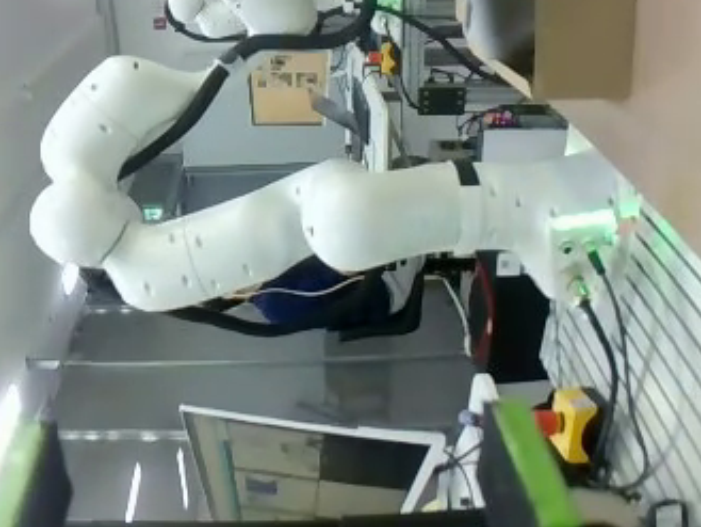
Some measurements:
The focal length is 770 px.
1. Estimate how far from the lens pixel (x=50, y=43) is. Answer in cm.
432.4 centimetres
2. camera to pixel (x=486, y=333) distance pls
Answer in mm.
2350 millimetres
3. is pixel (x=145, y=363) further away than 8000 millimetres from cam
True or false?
False
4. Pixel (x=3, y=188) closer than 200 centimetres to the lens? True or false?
False
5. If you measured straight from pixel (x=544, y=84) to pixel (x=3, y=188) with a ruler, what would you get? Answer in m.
3.480 metres
